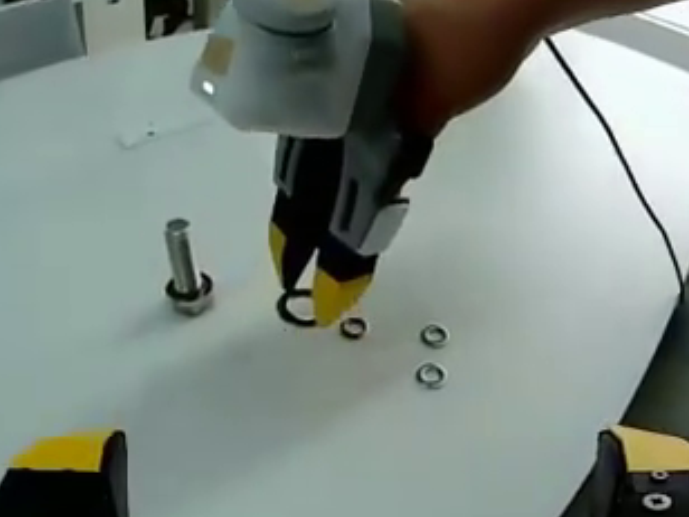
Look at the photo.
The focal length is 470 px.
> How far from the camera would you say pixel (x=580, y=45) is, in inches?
around 53.8 inches
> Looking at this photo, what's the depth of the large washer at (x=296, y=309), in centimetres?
around 32.8 centimetres
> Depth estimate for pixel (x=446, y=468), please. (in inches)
around 9.3 inches
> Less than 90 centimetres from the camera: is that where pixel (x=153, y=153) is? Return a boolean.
true
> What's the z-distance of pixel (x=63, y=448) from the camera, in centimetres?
around 8.9 centimetres
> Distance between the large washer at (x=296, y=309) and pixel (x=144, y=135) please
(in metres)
around 0.370 metres
